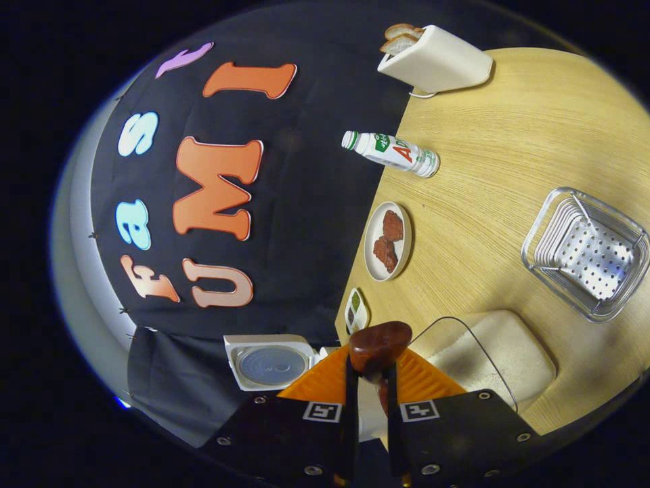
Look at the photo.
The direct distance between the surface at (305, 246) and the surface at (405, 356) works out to 0.743 m.
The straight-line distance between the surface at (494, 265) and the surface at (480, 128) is 0.269 m.
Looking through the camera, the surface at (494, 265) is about 0.228 m away.
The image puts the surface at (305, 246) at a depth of 0.835 m.
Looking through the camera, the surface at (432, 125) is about 0.391 m away.
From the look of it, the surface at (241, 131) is 0.571 m from the camera.
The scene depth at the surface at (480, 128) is 0.252 m.
